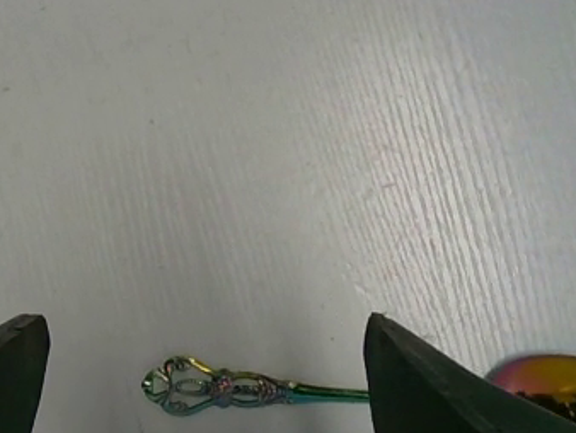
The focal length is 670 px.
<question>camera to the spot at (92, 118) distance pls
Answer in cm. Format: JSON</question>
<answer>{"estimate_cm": 29.9}</answer>
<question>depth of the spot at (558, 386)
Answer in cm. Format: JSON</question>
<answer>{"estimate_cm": 25.5}</answer>
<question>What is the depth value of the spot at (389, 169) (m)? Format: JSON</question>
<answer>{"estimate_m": 0.288}</answer>
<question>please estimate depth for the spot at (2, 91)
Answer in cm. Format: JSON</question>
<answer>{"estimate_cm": 30.4}</answer>
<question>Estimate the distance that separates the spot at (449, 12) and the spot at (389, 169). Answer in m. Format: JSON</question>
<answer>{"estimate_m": 0.071}</answer>
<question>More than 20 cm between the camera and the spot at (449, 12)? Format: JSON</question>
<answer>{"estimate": true}</answer>
